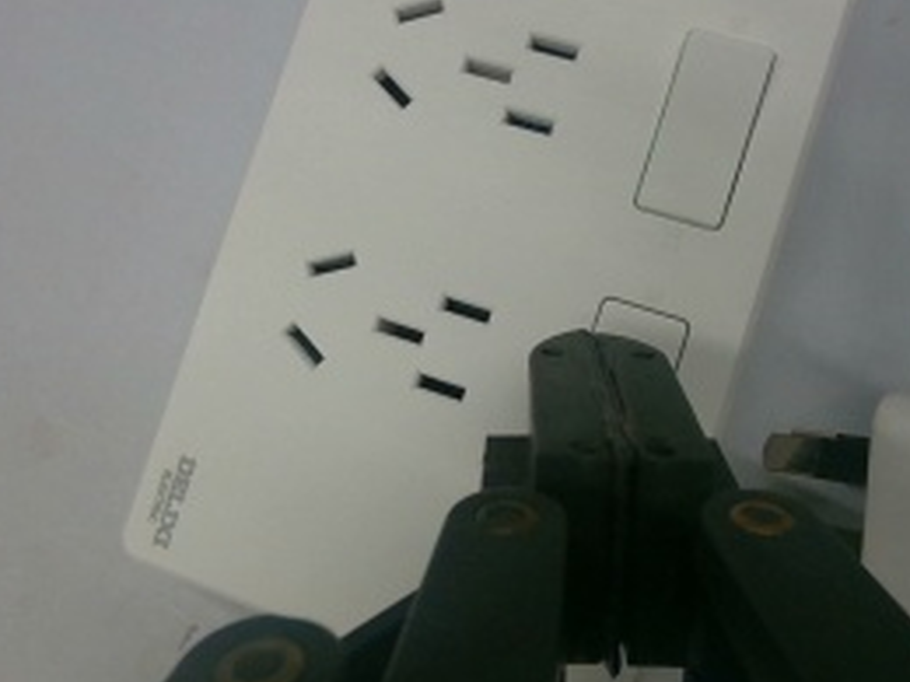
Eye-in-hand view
(1) open gripper how much for the small switch at (722, 71)?
Solution: 1.4 centimeters
(2) Okay, and how long is the small switch at (722, 71)?
Solution: 2.9 centimeters
